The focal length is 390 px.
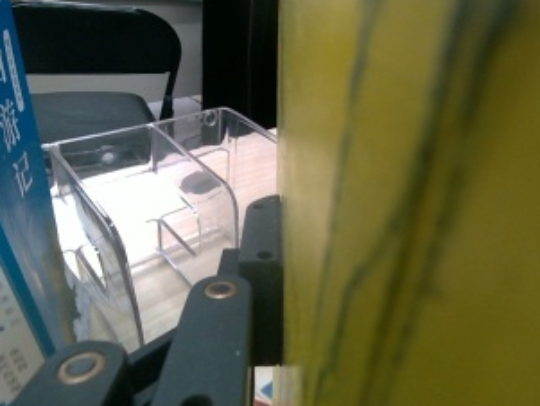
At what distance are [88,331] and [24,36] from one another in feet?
2.663

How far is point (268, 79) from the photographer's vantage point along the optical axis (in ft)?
5.350

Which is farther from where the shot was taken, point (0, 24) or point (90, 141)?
point (90, 141)

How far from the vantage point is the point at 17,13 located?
32.33 inches

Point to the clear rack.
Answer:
(162, 194)

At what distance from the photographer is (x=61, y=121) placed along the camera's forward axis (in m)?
1.133

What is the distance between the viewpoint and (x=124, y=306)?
0.255 metres

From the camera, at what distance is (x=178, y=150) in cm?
30.3

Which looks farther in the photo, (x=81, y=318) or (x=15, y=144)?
(x=81, y=318)

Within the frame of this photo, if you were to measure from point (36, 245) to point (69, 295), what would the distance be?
0.255ft

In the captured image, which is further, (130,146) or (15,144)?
(130,146)

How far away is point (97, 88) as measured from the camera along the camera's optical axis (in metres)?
1.407

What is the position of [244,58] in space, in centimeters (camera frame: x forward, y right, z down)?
(162.6, -10.5, -60.3)

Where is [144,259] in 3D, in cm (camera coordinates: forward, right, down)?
(39.7, -12.8, 5.8)

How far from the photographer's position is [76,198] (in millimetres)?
268

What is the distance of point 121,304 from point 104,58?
0.870 meters

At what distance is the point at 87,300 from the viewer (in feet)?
1.123

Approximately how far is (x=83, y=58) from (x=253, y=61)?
32.66 inches
